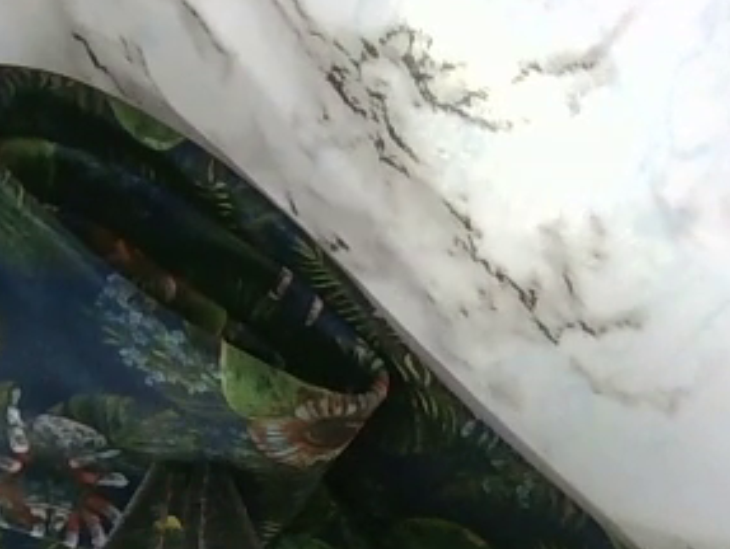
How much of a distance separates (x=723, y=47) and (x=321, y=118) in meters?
0.05

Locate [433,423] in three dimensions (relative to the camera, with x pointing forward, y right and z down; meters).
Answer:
(0.142, 0.009, 0.021)

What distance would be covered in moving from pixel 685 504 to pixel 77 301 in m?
0.08

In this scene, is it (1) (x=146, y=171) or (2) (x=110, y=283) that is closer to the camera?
(2) (x=110, y=283)

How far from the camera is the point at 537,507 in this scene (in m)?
0.14

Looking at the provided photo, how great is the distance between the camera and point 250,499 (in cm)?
13.6

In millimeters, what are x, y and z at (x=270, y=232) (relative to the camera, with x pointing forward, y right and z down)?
(145, -14, -6)

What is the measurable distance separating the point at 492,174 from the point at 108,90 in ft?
0.21

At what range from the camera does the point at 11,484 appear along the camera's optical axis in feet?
0.44

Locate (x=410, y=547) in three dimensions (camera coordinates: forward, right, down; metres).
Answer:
(0.147, 0.007, 0.041)

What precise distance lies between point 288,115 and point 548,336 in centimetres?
4.7

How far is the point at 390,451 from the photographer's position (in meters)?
0.15

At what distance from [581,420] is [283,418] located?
0.04 metres

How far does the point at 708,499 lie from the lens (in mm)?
131

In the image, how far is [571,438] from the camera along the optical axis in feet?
0.45

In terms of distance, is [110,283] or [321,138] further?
[321,138]

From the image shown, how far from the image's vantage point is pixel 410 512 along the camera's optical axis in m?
0.15

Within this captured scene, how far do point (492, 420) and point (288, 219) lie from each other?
0.134 feet

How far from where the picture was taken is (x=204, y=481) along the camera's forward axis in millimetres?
133

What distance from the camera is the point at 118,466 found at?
13.4 centimetres
